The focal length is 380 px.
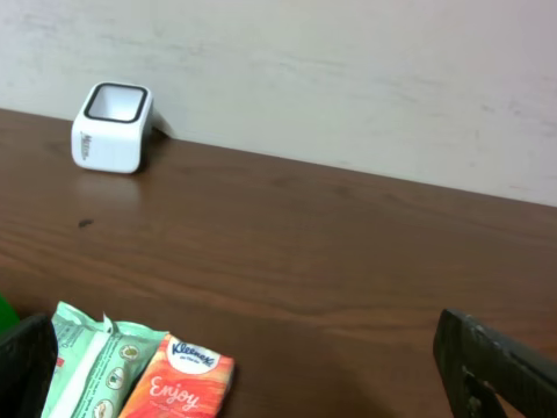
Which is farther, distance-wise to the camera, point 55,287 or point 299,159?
point 299,159

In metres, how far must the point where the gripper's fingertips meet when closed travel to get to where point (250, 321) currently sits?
0.226

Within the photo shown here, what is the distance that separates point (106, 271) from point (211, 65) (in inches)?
13.61

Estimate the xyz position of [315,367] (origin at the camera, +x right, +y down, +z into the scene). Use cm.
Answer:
(2.7, 11.9, 28.7)

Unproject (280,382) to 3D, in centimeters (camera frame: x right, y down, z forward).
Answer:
(0.1, 12.4, 27.0)

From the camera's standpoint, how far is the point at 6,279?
0.963 feet

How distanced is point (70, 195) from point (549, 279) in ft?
1.815

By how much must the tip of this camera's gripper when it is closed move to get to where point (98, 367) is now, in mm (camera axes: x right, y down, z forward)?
(-97, 60, 119)

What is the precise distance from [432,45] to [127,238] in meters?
0.456

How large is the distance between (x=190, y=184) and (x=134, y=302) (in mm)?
215

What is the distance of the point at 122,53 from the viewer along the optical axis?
1.762ft

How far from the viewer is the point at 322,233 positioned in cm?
44.5

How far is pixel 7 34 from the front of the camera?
0.529 metres

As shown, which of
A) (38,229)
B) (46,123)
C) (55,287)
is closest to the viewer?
(55,287)

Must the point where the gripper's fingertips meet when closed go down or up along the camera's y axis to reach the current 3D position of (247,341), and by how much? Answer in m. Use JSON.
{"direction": "down", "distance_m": 0.070}

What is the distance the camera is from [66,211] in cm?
38.5

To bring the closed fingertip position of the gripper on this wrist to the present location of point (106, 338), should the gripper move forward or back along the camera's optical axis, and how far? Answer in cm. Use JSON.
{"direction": "forward", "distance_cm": 13.9}

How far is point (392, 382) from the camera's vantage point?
0.291 meters

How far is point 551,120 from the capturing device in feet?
1.835

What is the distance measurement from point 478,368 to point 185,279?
0.285 metres

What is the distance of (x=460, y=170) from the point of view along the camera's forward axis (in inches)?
23.64

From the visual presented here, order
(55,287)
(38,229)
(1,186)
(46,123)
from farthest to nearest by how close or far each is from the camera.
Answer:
(46,123)
(1,186)
(38,229)
(55,287)

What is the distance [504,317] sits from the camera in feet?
1.249

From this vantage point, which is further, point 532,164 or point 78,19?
point 532,164

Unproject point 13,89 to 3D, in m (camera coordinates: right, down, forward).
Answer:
(-0.434, -0.195, 0.571)

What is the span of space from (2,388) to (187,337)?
22.5 cm
